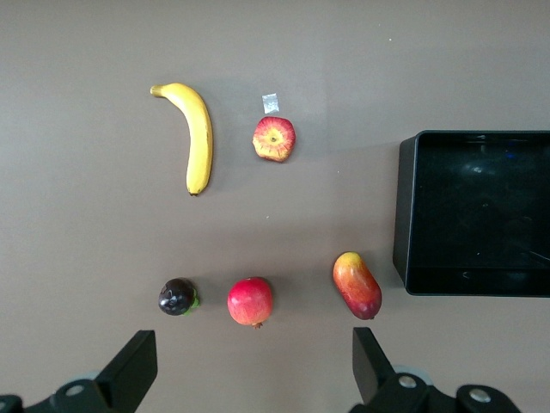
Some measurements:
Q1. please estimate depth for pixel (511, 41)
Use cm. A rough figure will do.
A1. It's 52 centimetres away.

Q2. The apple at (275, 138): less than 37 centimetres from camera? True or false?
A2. False

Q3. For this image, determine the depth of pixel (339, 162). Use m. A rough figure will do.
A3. That's 0.56 metres.

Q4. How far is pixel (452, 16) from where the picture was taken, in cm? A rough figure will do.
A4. The camera is 52 centimetres from pixel (452, 16).

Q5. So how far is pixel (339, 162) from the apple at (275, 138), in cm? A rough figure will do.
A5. About 12 centimetres apart.

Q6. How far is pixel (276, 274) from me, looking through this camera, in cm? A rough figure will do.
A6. It's 60 centimetres away.

